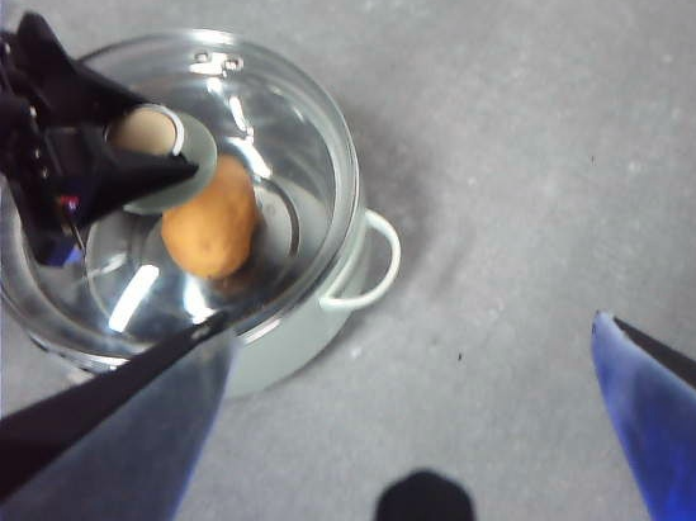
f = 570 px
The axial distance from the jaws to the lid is 0.258m.
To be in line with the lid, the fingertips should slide 0.229m left.
